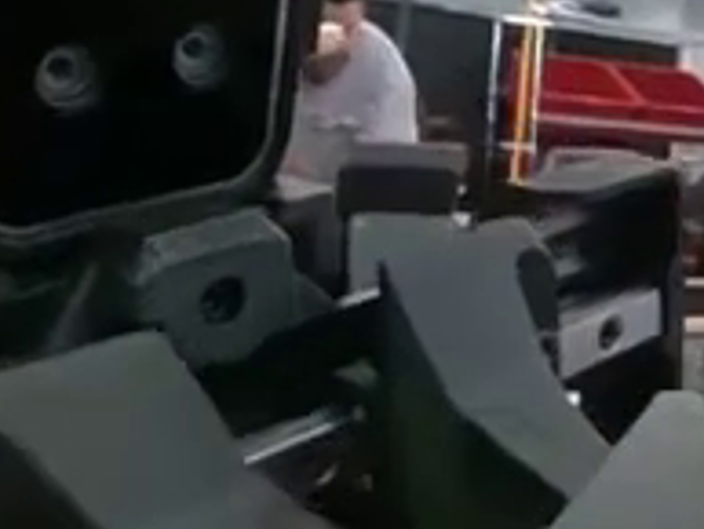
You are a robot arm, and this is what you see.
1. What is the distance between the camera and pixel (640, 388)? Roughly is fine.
0.22 m
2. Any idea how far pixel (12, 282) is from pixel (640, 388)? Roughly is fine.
0.11 m
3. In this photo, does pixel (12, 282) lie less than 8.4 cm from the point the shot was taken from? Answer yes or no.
no
